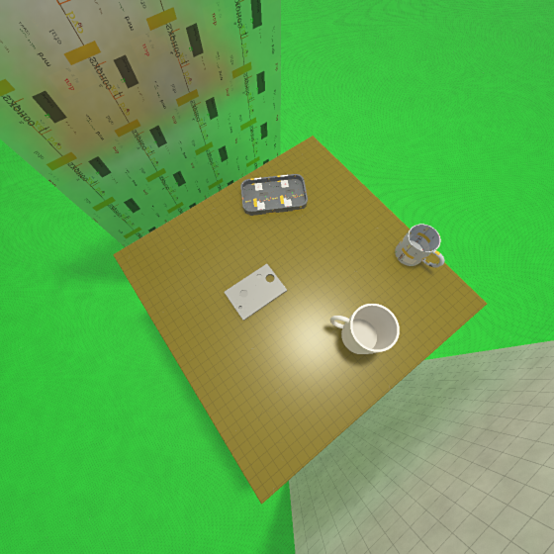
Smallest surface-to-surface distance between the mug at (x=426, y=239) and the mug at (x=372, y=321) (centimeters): 18 cm
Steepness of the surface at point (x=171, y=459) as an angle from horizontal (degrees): 0°
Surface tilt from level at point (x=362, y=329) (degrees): 0°
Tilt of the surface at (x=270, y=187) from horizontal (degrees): 1°
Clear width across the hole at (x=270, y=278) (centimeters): 2 cm
